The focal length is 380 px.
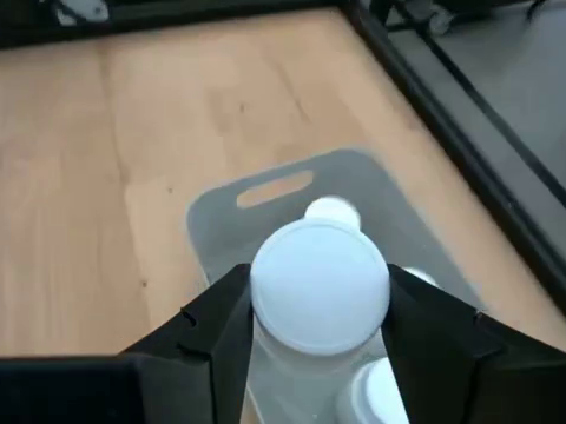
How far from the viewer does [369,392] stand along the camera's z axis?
20.3cm

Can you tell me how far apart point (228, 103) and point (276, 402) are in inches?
11.03

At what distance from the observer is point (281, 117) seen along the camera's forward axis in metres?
0.386

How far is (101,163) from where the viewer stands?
33.5cm

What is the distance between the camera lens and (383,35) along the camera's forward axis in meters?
0.450

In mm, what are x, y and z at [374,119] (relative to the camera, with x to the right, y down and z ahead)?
(94, -96, 396)

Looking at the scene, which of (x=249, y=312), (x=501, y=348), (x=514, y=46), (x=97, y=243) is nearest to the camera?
(x=501, y=348)

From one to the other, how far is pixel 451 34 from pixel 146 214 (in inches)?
82.95

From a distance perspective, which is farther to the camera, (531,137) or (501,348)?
(531,137)

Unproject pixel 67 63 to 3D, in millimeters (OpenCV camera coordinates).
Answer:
(-229, -159, 398)

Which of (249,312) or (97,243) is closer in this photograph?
(249,312)

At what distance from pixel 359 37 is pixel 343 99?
11.7cm

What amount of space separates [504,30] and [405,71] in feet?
6.779

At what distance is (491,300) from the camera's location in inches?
11.84

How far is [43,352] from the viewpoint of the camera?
250 mm

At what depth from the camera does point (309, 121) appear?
385 mm

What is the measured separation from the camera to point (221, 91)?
15.62 inches

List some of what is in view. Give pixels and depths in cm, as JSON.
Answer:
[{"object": "pill bottle", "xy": [318, 289], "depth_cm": 9.2}, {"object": "basket", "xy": [250, 212], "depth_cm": 26.3}]
